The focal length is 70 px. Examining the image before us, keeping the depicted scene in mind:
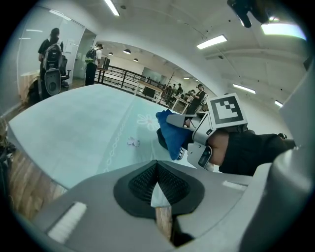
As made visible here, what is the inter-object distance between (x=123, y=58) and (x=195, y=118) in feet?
25.523

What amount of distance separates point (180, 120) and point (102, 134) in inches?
9.33

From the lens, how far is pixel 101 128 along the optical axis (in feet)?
0.729

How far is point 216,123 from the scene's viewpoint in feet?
0.348

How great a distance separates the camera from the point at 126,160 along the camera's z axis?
0.591 feet

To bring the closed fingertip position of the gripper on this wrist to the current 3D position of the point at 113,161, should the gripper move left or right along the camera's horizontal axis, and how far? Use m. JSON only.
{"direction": "left", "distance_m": 0.118}

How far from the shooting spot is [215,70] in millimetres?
3016

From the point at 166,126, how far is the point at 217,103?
148 millimetres

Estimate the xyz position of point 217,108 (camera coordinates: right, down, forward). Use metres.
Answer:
(0.107, -0.029, 0.110)

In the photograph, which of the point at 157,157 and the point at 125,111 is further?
the point at 125,111

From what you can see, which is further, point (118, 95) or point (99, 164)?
point (118, 95)

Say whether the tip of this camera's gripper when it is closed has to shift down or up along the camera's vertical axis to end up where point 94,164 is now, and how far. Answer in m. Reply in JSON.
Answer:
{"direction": "down", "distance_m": 0.038}

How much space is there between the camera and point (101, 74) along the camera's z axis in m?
2.636

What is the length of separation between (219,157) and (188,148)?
67 mm

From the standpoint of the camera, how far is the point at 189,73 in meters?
3.207

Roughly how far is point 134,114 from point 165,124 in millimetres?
233

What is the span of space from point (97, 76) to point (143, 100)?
4020 millimetres

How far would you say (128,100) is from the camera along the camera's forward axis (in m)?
0.548

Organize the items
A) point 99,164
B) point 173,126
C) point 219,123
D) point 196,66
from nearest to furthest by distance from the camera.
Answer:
point 219,123
point 99,164
point 173,126
point 196,66

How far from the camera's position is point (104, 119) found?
264 millimetres

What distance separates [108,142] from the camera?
195 millimetres

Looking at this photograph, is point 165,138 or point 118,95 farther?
point 118,95

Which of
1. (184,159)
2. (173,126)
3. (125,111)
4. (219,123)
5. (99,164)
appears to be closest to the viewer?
(219,123)

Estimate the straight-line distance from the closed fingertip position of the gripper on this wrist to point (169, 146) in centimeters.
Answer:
9.9

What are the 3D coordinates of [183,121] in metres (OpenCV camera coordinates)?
(0.063, -0.009, 0.173)

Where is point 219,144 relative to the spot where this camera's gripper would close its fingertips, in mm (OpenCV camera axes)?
(106, -17, 2)

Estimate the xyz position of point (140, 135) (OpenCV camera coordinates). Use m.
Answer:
(-0.068, 0.042, 0.285)
